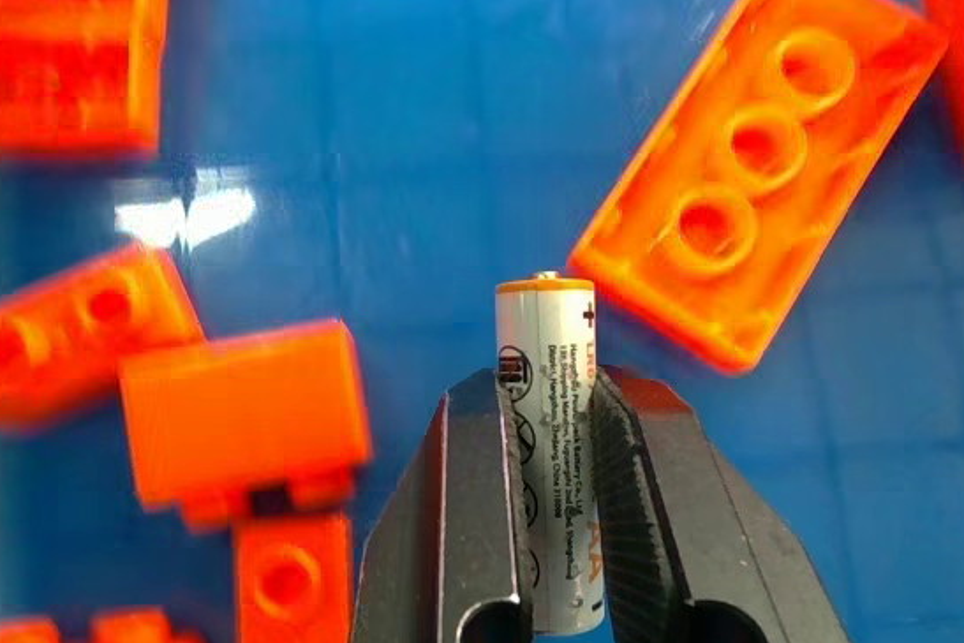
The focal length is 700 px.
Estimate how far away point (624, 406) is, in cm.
8.3
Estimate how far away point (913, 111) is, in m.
0.125
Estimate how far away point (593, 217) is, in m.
0.125
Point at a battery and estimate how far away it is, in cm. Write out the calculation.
Location: (543, 340)
Edges: (544, 273), (556, 633)
Size in pixels = √((556 − 544)² + (633 − 273)²) = 360 px
True size ≈ 5.0 cm
Depth = focal length × true size ÷ size in pixels = 700 × 5.0 ÷ 360 = 9.7 cm
